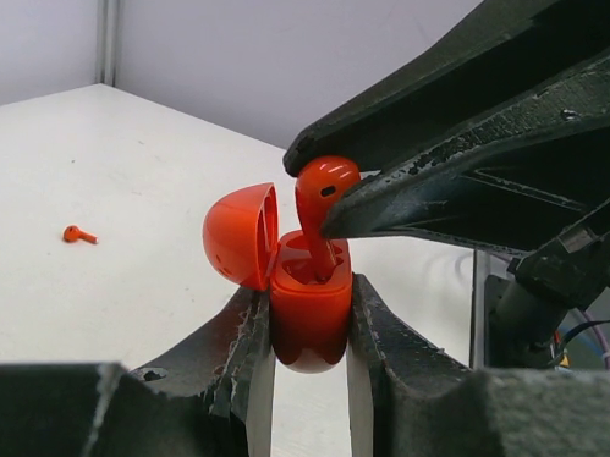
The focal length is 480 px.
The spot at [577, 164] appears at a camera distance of 12.5 centimeters.
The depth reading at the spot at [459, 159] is 10.6 centimeters.
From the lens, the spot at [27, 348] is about 35.4 centimeters away.
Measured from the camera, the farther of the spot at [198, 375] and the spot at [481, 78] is the spot at [481, 78].
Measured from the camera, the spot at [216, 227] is 11.8 centimeters away.
